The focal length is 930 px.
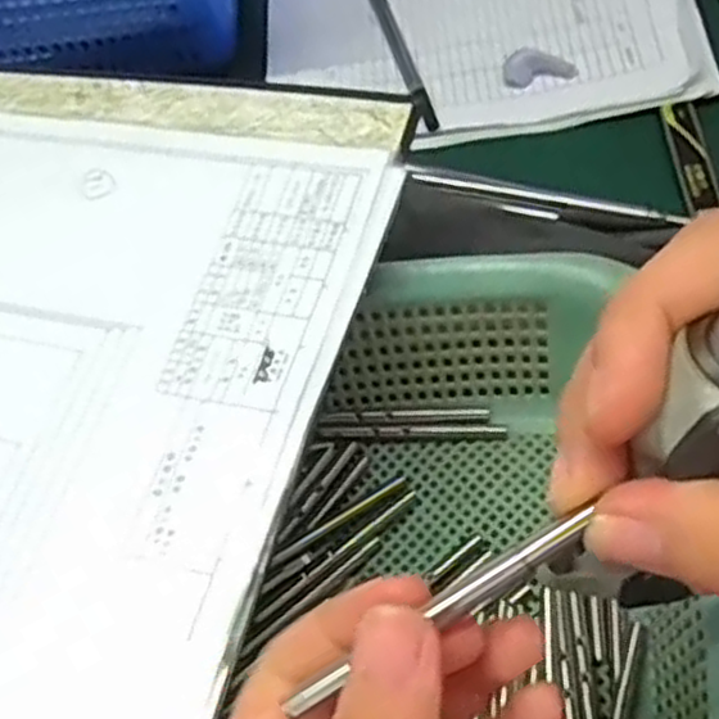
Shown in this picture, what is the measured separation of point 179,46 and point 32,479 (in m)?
0.286

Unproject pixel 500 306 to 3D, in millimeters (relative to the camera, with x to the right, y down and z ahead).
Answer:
(52, -19, 343)

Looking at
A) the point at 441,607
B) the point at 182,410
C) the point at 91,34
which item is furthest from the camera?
the point at 91,34

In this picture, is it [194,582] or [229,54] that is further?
[229,54]

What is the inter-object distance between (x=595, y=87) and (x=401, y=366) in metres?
0.200

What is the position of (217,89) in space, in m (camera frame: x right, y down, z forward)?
(-0.052, -0.100, 0.361)

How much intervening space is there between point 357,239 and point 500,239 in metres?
0.134

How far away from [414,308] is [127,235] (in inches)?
4.11

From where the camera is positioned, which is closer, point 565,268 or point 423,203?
point 565,268

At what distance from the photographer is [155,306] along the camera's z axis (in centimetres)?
31.1

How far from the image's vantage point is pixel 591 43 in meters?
0.492

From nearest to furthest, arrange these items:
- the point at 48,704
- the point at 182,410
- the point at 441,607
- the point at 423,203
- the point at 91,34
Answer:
the point at 441,607, the point at 48,704, the point at 182,410, the point at 423,203, the point at 91,34

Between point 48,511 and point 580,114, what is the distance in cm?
32.5

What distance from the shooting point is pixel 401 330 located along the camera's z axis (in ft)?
1.170

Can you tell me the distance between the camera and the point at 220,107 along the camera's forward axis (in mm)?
354

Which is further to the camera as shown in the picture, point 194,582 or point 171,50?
point 171,50

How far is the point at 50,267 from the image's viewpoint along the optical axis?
327mm

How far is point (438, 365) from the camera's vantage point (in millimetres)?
369

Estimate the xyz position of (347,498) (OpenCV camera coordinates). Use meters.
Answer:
(-0.005, 0.058, 0.381)

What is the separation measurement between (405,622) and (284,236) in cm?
17.0

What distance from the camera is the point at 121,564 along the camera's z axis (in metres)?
0.264

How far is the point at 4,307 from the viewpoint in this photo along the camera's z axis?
32.2 cm

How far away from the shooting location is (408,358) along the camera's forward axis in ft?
1.204
